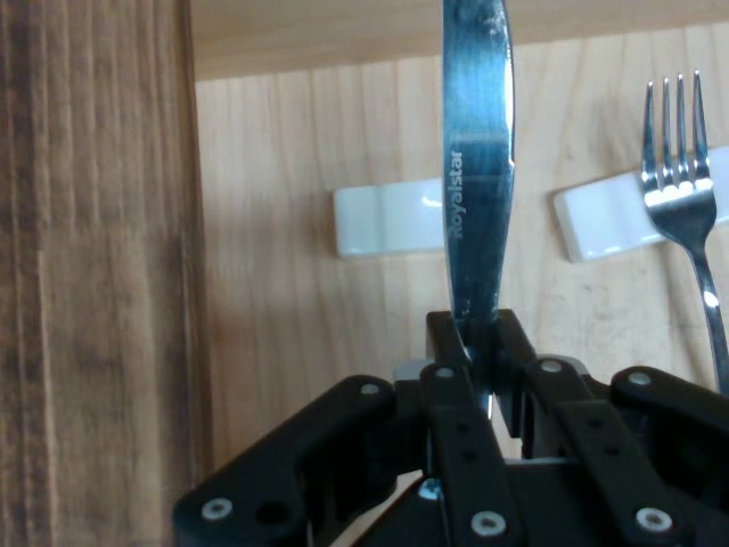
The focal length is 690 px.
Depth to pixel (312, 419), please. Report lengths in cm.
13.2cm
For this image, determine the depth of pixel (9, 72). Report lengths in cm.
22.6cm
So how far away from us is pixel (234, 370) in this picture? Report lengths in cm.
32.3cm
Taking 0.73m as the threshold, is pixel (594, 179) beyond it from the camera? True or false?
False
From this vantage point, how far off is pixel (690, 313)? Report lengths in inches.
11.6in
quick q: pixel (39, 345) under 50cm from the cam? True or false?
True
